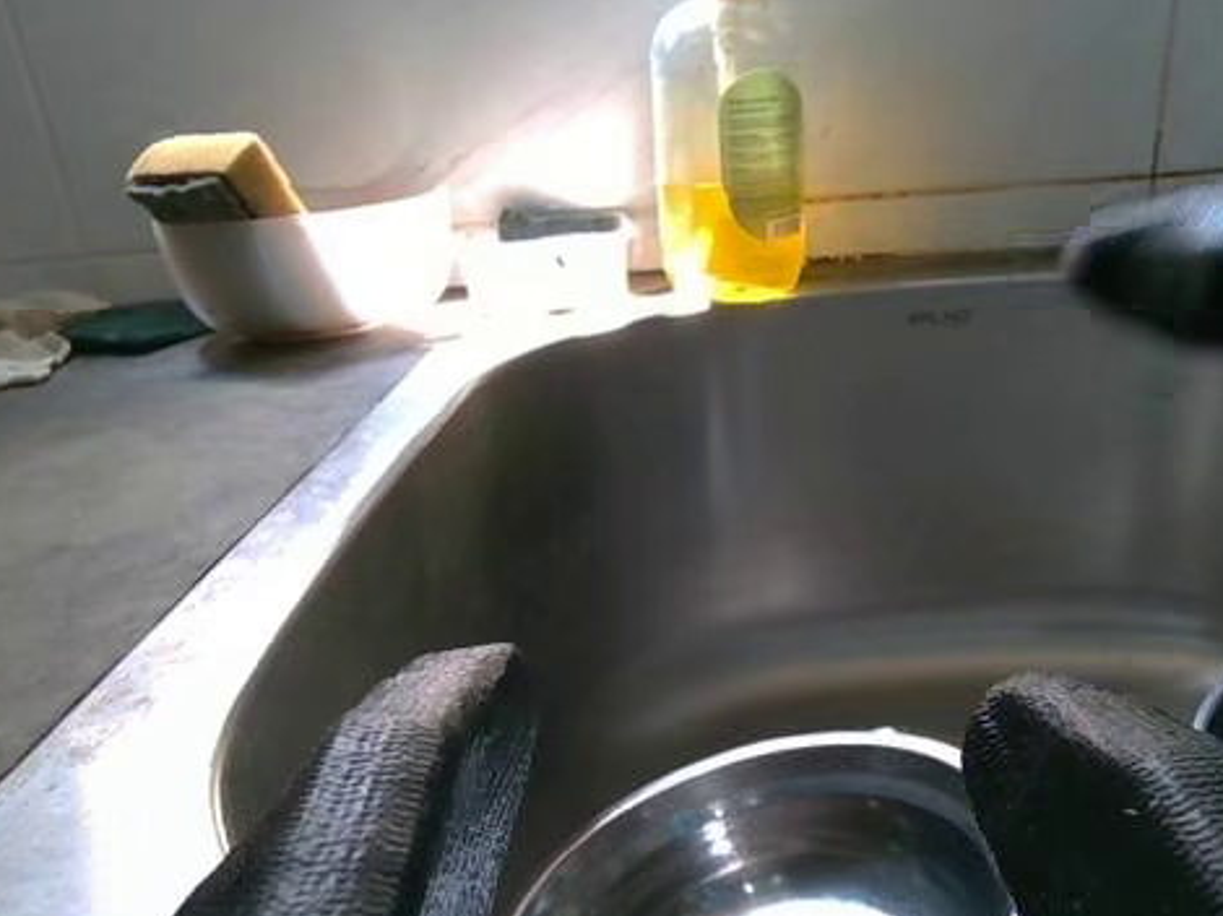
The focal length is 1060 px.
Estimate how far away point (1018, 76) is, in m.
0.515
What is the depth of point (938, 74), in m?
0.517
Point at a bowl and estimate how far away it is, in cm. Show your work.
Pixel: (318, 274)
Edge pixels: (177, 289), (451, 254)
Size in the image = sqrt((451 - 177)^2 + (289 - 254)^2) = 276 px
Real size ≈ 12.1 cm
Distance from the camera = focal length * real size / size in the image = 1060 * 12.1 / 276 = 46.5 cm
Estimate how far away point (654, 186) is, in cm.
54.3
